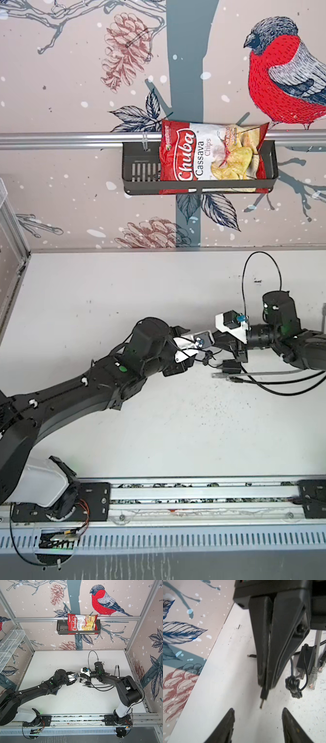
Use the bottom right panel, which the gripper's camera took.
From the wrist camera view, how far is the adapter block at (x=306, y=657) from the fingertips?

6.3 in

